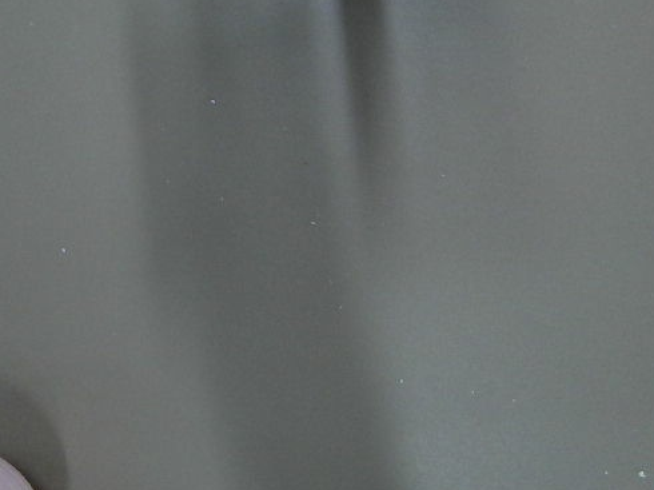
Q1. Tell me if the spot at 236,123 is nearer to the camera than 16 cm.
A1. No.

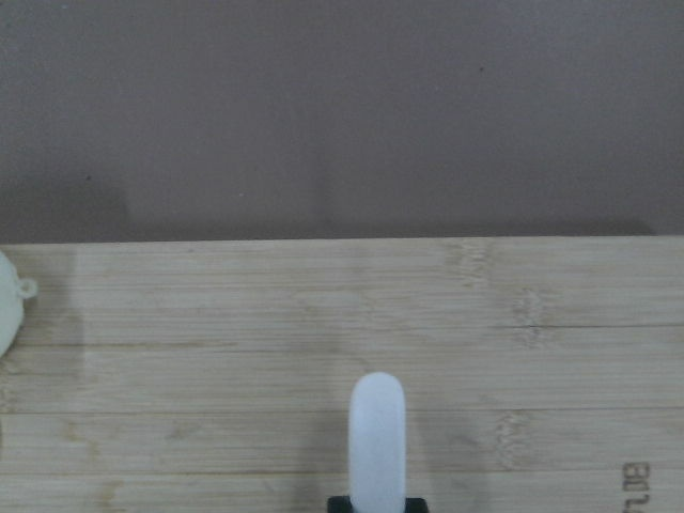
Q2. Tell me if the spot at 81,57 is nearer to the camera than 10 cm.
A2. No.

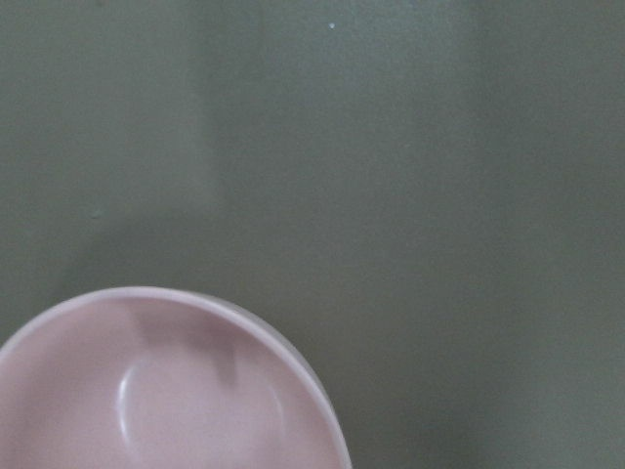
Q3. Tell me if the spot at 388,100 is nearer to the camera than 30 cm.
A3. Yes.

